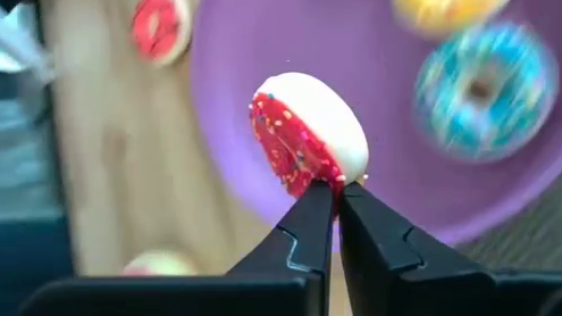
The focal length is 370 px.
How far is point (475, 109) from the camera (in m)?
0.13
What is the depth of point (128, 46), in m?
0.28
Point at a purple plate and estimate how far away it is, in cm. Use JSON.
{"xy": [283, 23], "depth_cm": 19.6}
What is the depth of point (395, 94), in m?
0.17
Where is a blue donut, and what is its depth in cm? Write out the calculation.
Pixel: (487, 75)
Opposite edges: (441, 45), (532, 136)
Span in the image = sqrt((532 - 441)^2 + (136 - 45)^2) = 129 px
Physical span: about 4.6 cm
Depth = focal length * physical span / span in the image = 370 * 4.6 / 129 = 13.2 cm
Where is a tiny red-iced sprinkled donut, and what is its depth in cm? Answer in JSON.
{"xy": [162, 18], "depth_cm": 24.0}
